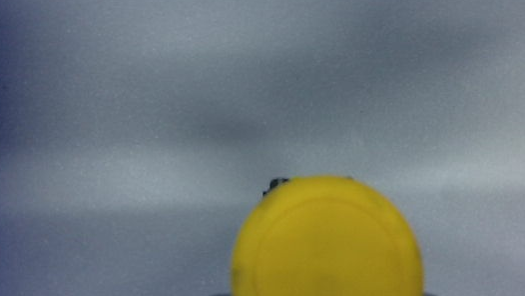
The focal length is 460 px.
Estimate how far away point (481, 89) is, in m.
0.213
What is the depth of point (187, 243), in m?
0.197
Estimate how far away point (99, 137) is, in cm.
19.4
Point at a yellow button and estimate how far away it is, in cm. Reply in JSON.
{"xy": [328, 268], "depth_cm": 10.6}
